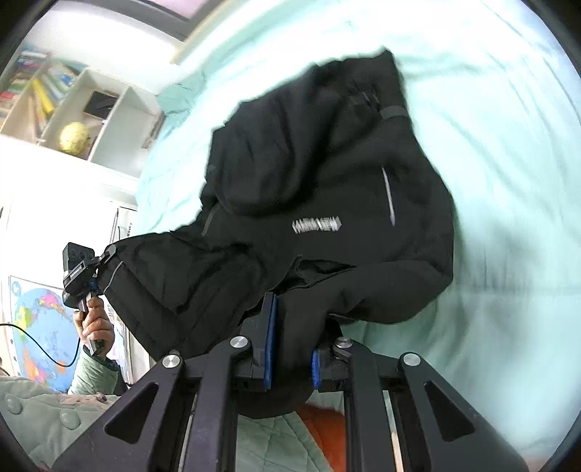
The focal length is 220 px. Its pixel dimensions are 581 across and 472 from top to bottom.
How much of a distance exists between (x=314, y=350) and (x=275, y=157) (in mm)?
220

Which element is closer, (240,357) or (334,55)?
(240,357)

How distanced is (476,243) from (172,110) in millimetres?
1387

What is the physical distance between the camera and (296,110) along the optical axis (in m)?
0.230

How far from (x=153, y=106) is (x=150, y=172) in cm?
60.8

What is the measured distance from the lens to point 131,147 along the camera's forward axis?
3.415 feet

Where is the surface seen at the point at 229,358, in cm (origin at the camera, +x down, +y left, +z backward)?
(4.2, 2.0, -7.0)

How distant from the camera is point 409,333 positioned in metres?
0.211

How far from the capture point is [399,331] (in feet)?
0.714

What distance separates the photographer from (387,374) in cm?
6.2

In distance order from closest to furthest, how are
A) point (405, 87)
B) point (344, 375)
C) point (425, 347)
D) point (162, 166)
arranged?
point (344, 375)
point (425, 347)
point (405, 87)
point (162, 166)

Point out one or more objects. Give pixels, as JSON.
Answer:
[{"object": "globe", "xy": [74, 136]}, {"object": "jacket", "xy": [327, 182]}]

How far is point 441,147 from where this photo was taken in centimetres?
22.9

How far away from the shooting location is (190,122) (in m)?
0.801

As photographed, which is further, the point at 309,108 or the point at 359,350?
the point at 309,108

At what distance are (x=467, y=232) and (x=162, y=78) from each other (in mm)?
1470

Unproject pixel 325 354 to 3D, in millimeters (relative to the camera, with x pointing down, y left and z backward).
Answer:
(43, -15, -77)

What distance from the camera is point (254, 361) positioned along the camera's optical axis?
0.238ft
